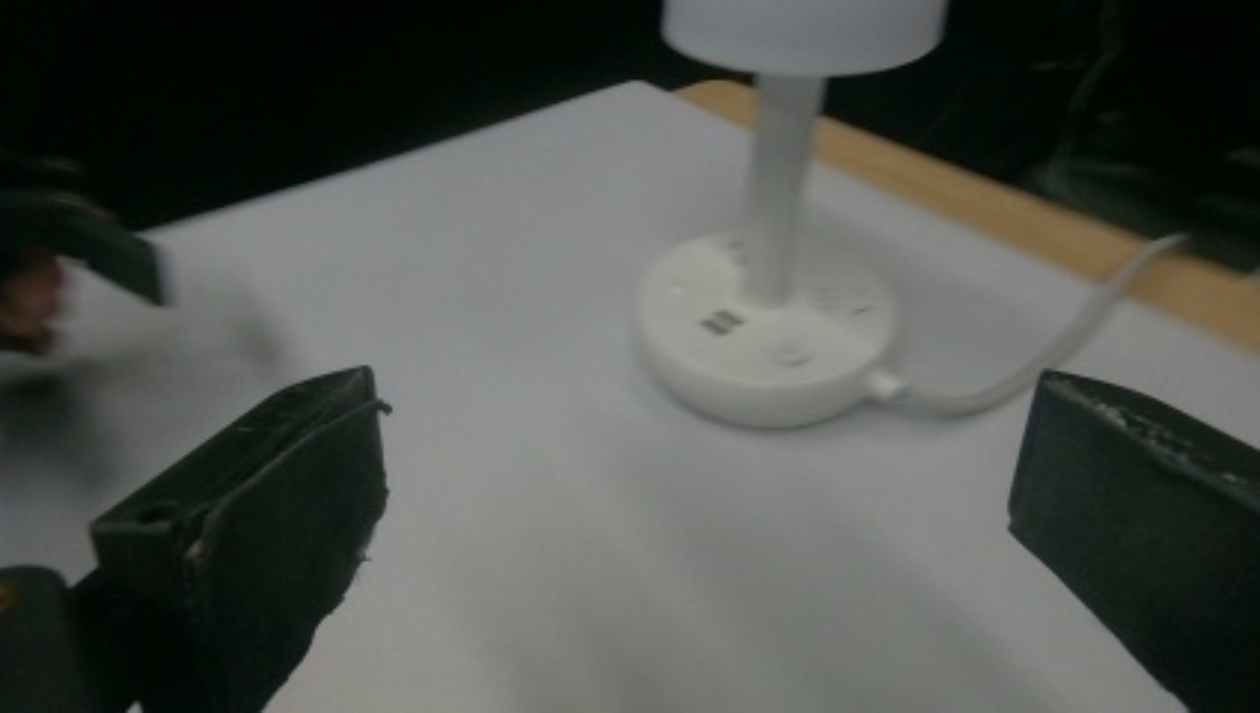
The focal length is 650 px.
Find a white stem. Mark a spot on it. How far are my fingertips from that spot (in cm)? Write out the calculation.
Where the fingertips would meet: at (679, 405), depth: about 11.2 cm
White stem: at (788, 96), depth: about 21.9 cm
Ahead = object depth - fingertip depth = 21.9 - 11.2 = 10.7 cm
Right of the fingertips: about 4.6 cm
Down from the fingertips: about -9.7 cm
Distance = sqrt(ahead^2 + right^2 + down^2) = sqrt(10.7^2 + 4.6^2 + (-9.7)^2) = 15.2 cm
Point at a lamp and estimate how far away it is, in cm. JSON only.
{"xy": [768, 319], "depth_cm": 27.7}
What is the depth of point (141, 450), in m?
0.278
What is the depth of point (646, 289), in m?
0.300
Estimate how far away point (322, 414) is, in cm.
7.5
